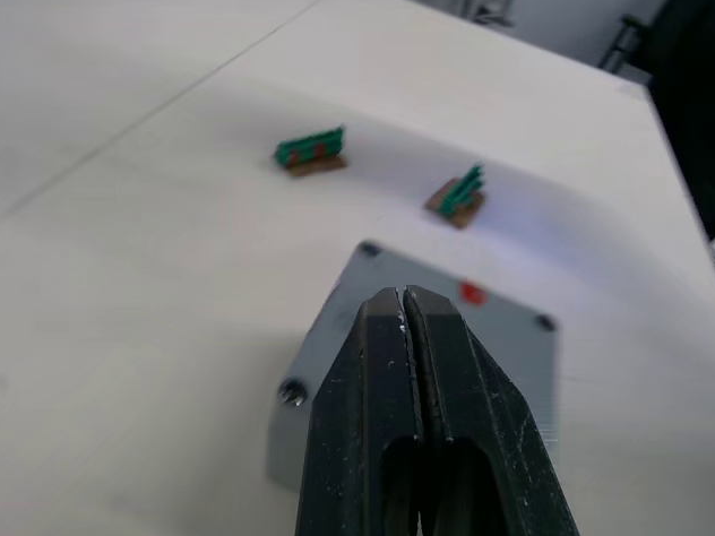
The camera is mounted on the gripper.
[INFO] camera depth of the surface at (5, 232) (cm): 18.3
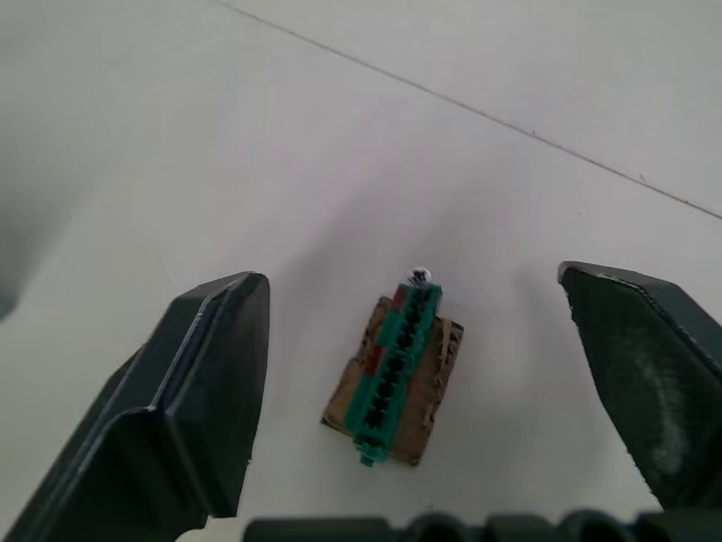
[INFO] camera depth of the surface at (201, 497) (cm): 6.4
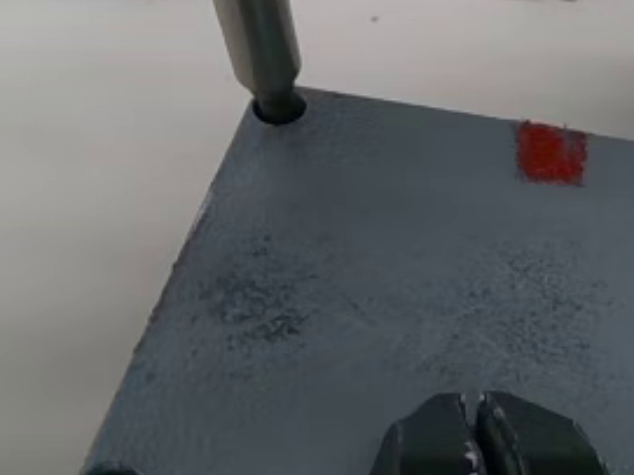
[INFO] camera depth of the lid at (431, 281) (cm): 10.9
